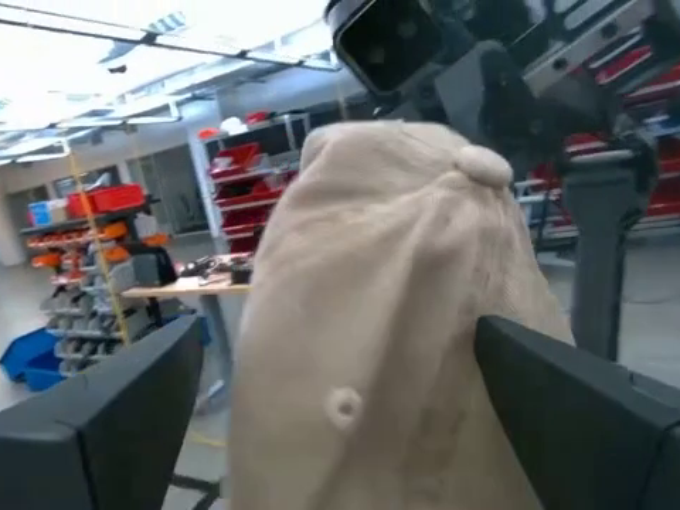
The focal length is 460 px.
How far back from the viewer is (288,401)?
10.9cm

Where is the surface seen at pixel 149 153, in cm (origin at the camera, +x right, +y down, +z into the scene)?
(-213.8, -113.5, 496.5)

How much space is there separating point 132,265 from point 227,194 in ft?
8.230

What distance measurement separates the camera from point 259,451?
0.357 feet

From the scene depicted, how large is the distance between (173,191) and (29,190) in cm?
165.0

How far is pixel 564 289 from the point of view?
3365 mm

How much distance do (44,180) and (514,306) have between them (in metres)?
5.959

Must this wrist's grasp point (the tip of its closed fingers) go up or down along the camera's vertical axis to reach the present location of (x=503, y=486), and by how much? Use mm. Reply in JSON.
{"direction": "down", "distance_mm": 35}

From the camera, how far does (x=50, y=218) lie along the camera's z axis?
2751 mm

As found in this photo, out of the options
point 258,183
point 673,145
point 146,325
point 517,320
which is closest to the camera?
point 517,320

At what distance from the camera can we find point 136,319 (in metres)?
2.733

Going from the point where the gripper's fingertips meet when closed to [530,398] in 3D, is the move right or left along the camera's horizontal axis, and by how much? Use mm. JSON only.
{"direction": "right", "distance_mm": 35}

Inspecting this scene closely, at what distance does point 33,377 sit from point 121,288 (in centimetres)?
142.5

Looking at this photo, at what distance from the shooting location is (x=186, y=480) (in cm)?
203.9

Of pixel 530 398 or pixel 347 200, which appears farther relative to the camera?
pixel 347 200

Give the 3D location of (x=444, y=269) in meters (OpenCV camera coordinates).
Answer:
(0.024, 0.004, 0.112)

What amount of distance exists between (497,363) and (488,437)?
0.073 feet

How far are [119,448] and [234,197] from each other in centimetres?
504.6

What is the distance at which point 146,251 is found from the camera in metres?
2.515

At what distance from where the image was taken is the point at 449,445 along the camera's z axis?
11.0 cm

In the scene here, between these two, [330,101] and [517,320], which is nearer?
[517,320]

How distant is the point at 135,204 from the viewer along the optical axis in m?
2.733

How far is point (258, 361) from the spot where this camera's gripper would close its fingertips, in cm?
2.3

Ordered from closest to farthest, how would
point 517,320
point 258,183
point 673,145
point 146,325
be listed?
point 517,320
point 146,325
point 673,145
point 258,183

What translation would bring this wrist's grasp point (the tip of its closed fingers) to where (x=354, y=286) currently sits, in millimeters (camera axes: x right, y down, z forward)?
(2, -12, 4)

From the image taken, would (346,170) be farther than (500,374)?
Yes

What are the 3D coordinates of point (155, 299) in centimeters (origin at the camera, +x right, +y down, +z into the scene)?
(-120.3, 28.9, 287.8)
